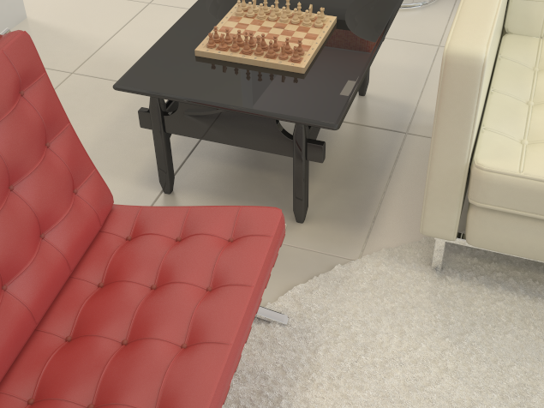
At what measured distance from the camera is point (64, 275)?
1734 mm

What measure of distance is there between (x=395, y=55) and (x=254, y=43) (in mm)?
1026

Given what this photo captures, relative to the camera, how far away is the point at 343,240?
232 centimetres

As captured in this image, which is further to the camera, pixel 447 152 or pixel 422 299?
pixel 422 299

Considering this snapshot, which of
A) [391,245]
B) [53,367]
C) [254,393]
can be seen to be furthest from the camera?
[391,245]

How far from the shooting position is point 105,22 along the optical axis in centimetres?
348

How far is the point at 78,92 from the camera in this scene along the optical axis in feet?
9.88

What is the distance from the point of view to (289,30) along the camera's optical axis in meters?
2.45

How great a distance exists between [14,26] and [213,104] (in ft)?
5.67

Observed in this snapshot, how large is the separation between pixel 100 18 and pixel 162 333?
7.60ft

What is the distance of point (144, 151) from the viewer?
2.70 m

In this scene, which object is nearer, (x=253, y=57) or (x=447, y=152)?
(x=447, y=152)

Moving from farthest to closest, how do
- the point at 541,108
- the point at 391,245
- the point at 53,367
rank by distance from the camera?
the point at 391,245 > the point at 541,108 > the point at 53,367

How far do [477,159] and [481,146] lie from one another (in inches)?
2.5

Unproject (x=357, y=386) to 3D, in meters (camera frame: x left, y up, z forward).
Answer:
(-0.21, -0.45, 1.91)

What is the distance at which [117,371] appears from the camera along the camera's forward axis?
4.96 ft

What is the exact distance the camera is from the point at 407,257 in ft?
7.36

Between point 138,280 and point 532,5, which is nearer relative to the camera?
point 138,280

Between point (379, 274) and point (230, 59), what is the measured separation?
80 centimetres

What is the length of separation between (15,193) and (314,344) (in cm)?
85

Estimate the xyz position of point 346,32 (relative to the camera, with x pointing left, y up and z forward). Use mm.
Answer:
(-246, 567, 2475)

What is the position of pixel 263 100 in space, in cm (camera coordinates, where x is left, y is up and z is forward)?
(2, 30, 216)

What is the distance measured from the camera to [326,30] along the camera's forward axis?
244 cm
